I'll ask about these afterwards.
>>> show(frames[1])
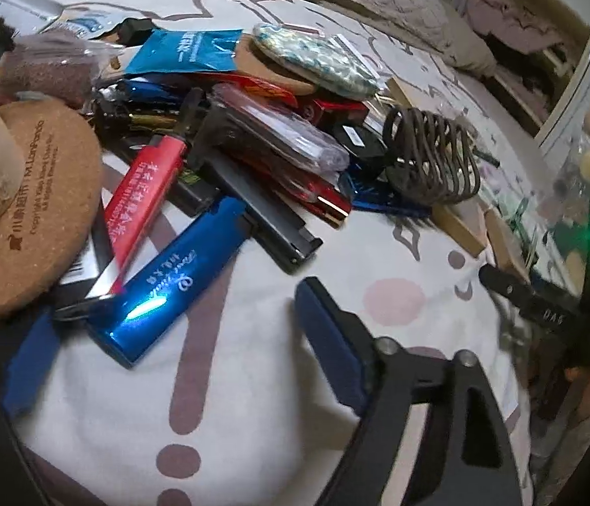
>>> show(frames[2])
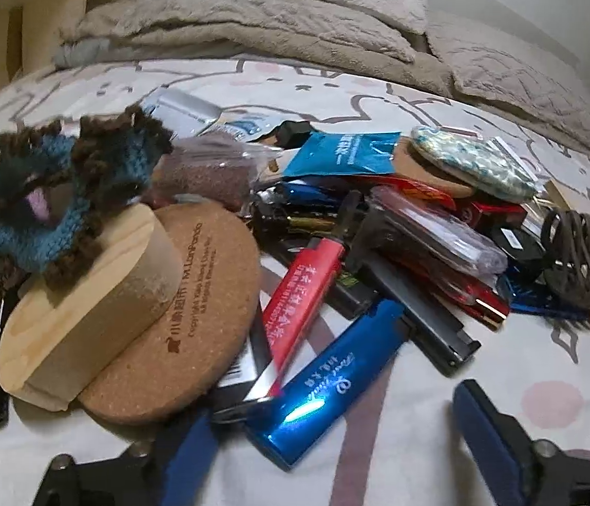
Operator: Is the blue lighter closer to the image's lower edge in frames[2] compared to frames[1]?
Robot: yes
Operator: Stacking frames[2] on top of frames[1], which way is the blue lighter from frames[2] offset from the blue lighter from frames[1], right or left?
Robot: right
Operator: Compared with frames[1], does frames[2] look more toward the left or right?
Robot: left
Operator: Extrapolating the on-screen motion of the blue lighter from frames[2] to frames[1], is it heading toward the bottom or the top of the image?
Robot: the top
